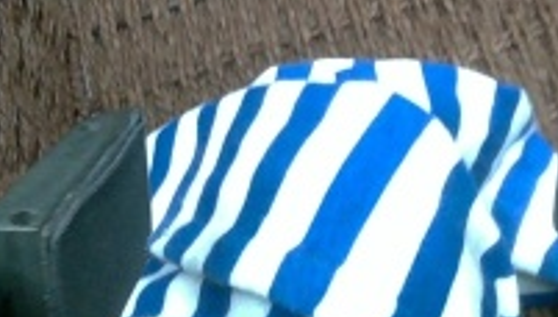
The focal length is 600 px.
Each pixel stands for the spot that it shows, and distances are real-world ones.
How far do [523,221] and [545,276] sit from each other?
14mm

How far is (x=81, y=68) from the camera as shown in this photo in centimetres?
21.0

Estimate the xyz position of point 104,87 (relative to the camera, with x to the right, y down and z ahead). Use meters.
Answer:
(-0.060, -0.025, 0.208)

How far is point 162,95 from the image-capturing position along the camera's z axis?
204 millimetres

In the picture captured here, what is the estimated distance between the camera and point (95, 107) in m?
0.206

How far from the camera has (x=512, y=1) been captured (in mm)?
194

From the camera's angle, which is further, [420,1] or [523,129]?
[420,1]

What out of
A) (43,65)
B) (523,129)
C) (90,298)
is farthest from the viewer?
(43,65)

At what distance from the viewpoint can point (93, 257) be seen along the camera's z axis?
76mm

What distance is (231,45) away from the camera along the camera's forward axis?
0.204 meters

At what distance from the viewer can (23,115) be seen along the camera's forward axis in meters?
0.166

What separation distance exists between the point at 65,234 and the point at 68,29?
16.4 centimetres

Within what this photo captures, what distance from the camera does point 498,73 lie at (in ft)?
0.620

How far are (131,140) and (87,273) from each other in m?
0.022

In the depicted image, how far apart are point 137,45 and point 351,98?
11.3 centimetres

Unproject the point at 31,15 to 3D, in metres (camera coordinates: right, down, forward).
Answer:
(-0.077, -0.045, 0.186)

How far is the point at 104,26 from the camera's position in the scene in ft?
0.700

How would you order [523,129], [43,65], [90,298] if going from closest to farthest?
[90,298]
[523,129]
[43,65]

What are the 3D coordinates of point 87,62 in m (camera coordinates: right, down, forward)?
(-0.067, -0.034, 0.211)

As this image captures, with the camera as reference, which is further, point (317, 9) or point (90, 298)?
point (317, 9)

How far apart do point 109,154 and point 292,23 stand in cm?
13.3

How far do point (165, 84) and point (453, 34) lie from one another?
9.8cm

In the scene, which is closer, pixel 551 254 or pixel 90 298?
pixel 90 298
